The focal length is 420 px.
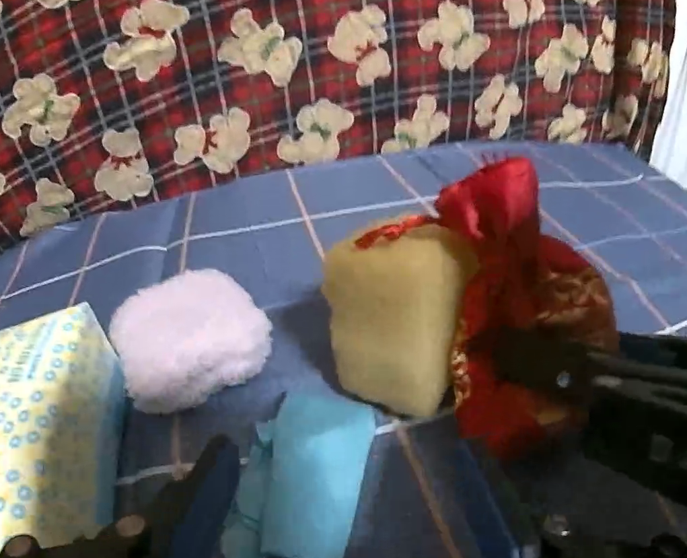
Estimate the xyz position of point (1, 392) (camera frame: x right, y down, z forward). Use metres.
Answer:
(-0.124, 0.035, 0.106)

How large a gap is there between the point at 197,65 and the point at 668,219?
0.437 metres

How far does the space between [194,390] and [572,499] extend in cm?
15.5

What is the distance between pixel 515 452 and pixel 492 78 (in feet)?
1.262

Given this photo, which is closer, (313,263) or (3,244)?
(313,263)

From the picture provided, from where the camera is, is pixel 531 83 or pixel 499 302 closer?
pixel 499 302

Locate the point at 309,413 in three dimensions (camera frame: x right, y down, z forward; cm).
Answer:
(-1.3, 4.9, 14.4)

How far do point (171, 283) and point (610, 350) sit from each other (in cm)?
18.7

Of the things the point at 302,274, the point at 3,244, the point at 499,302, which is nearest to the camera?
the point at 499,302

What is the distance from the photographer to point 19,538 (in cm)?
5.3

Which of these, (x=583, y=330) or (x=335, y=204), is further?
(x=335, y=204)

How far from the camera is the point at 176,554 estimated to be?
62mm

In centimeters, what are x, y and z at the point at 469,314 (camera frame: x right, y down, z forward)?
(4.5, 1.2, 14.3)

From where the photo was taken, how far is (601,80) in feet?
1.330

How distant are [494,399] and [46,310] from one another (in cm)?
28.6

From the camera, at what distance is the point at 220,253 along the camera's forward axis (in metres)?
0.269

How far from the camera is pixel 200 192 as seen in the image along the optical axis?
0.356 m

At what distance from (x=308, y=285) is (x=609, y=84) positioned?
48.6 cm

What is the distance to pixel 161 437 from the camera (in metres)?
0.150

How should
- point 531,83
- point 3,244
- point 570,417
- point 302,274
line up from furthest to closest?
1. point 531,83
2. point 3,244
3. point 302,274
4. point 570,417

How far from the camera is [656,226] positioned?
11.13 inches

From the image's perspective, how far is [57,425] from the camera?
4.13 inches

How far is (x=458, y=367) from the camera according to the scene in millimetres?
146
